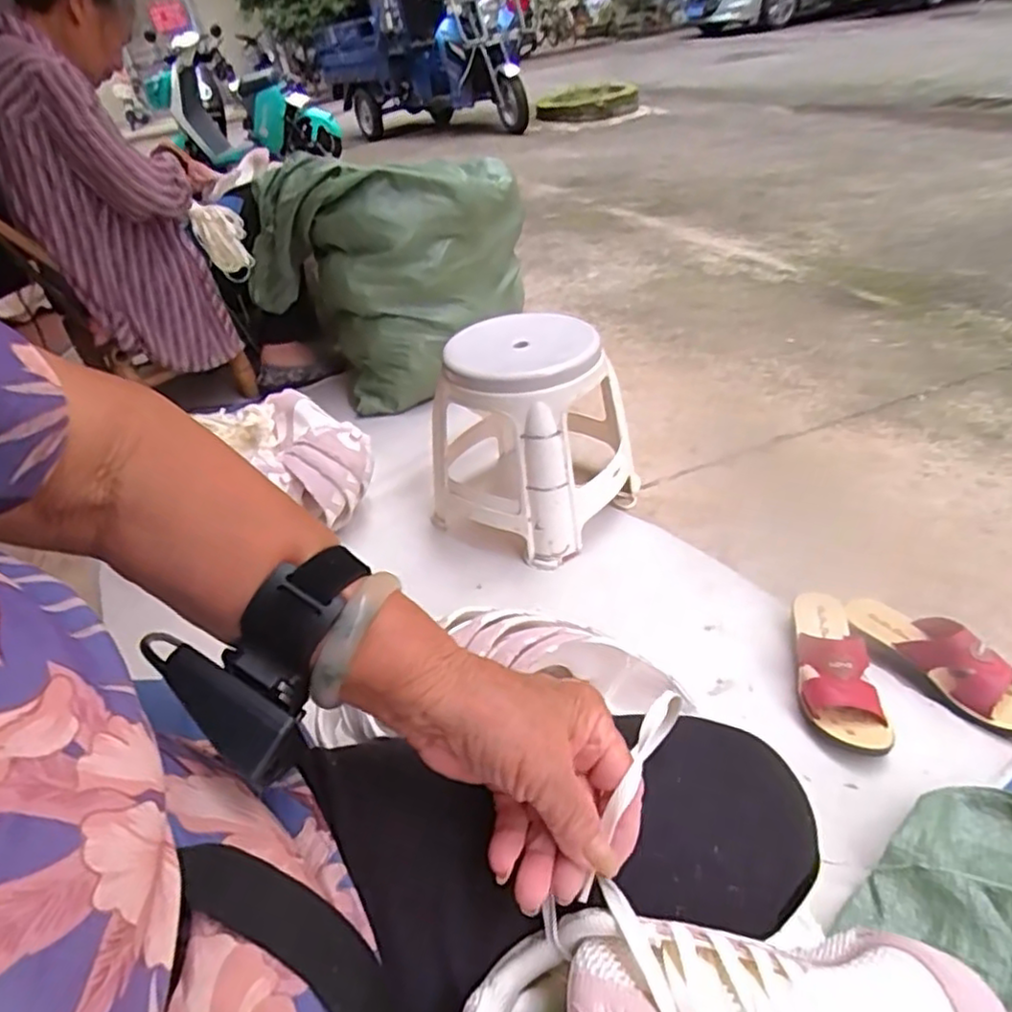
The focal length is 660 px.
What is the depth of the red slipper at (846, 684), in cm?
80.9
